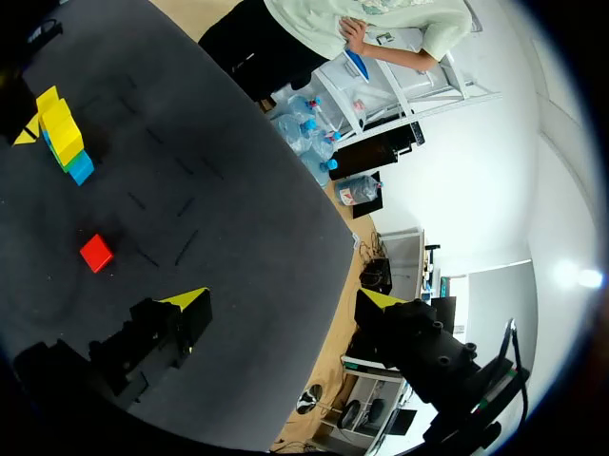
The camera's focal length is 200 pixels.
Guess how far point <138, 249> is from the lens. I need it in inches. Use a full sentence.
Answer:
The range from the camera to point <138, 249> is 7.6 in.
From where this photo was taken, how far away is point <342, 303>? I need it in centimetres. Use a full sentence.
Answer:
The range from the camera to point <342, 303> is 165.5 cm.
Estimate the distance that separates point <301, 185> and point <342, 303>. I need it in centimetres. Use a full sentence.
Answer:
Taking depth into account, point <301, 185> and point <342, 303> are 153.5 cm apart.
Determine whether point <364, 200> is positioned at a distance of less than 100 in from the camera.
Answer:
yes
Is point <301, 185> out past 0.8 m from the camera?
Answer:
no
